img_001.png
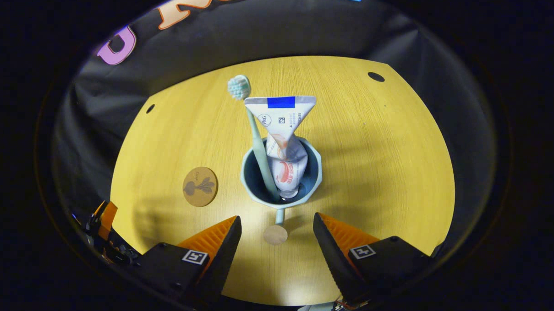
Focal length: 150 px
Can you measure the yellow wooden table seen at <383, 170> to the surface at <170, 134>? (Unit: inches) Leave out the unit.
19

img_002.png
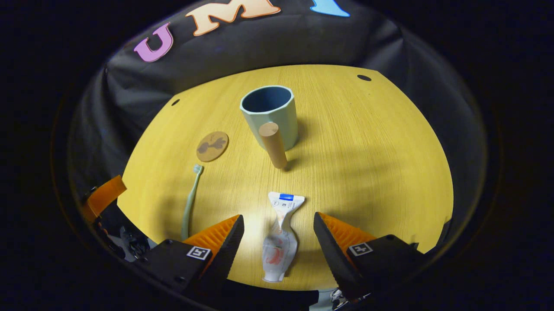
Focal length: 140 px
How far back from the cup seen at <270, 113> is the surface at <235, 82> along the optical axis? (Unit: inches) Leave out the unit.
11

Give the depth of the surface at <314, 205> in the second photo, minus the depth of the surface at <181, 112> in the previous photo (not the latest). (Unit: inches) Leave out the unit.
-6

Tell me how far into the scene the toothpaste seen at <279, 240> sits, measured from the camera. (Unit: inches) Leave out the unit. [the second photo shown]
6

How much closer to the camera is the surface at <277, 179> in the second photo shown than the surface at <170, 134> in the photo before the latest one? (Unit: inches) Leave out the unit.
4

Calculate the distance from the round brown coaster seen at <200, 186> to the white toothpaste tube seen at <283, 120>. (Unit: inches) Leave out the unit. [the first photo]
9

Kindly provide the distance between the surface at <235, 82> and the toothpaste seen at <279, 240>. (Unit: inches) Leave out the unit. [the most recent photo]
22

